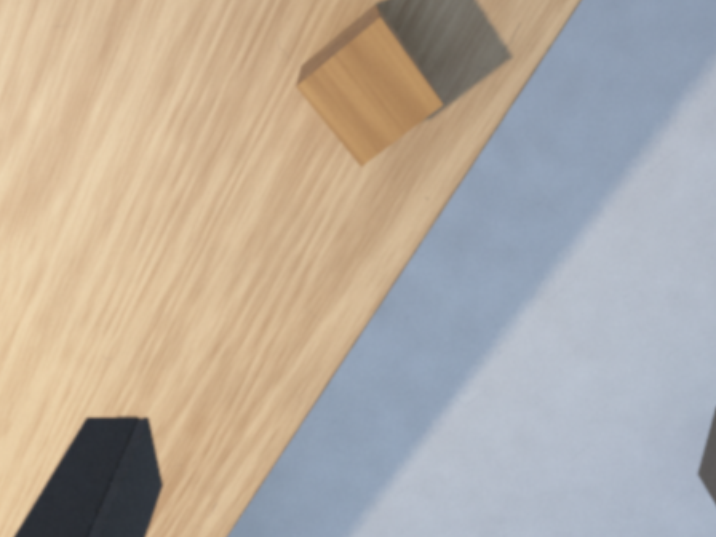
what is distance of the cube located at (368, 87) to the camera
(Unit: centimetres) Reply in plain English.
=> The camera is 34.9 centimeters from the cube located at (368, 87).
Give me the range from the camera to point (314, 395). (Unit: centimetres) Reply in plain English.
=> Roughly 49.2 centimeters.
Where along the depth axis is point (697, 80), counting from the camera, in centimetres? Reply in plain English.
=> 129.1 centimeters.
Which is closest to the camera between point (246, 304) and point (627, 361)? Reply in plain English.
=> The closer one is point (246, 304).
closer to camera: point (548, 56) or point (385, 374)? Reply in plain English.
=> It looks like point (548, 56) is nearer.
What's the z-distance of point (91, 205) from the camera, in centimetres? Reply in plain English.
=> Depth: 42.7 centimeters.
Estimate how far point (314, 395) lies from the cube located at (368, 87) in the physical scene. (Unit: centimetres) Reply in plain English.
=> approx 23.0 centimeters
